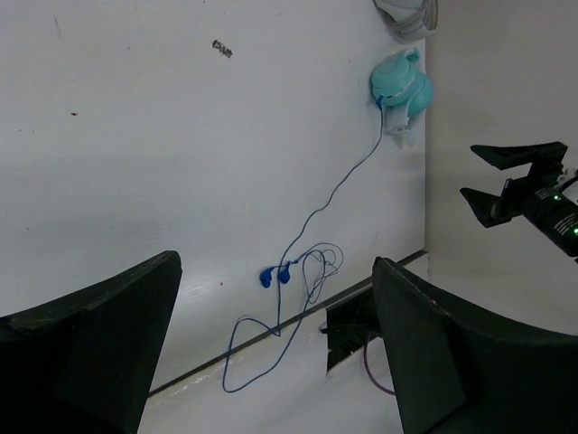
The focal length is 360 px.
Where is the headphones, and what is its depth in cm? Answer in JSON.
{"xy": [402, 90], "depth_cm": 60.5}
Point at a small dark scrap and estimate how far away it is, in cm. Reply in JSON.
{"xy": [218, 45], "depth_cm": 42.2}
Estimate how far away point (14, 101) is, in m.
0.292
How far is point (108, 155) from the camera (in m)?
0.348
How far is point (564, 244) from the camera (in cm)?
47.1
